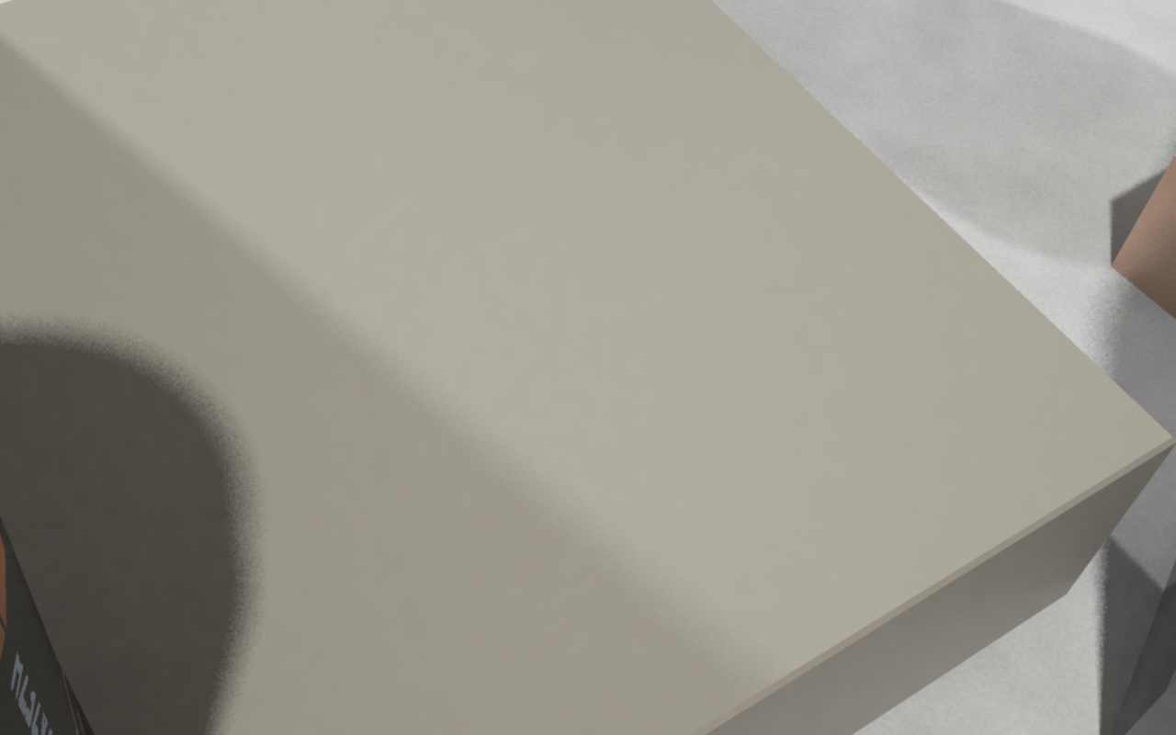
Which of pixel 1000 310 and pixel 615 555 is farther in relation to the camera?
pixel 1000 310

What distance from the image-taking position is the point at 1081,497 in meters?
0.212

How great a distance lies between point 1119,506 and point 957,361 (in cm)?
3.6

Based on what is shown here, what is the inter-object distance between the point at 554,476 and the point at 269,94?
9.1 centimetres

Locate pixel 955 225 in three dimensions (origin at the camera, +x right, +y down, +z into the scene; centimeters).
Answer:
(8.1, -3.1, 31.6)

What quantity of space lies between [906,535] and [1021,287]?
119mm

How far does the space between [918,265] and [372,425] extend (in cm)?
9.5

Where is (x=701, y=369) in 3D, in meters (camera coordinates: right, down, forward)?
(0.017, 0.000, 0.219)

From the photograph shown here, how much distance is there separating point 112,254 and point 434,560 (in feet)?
0.241

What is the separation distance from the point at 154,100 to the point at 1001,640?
0.173m

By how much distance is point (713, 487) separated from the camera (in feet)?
0.675

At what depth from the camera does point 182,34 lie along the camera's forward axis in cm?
25.4

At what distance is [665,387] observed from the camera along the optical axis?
21.6cm

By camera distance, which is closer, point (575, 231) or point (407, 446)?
point (407, 446)

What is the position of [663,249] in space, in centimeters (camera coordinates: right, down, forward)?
(1.2, -1.9, 23.4)

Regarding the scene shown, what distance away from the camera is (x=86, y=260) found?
8.66 inches

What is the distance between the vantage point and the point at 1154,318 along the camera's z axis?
0.999ft

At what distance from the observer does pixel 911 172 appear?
0.325 metres

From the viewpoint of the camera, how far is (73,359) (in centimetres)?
20.8

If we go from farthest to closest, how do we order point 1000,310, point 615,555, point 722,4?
point 722,4 → point 1000,310 → point 615,555

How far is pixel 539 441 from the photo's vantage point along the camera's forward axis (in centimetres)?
20.8

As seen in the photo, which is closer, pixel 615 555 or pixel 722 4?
pixel 615 555

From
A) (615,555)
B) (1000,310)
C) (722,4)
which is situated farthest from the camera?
(722,4)
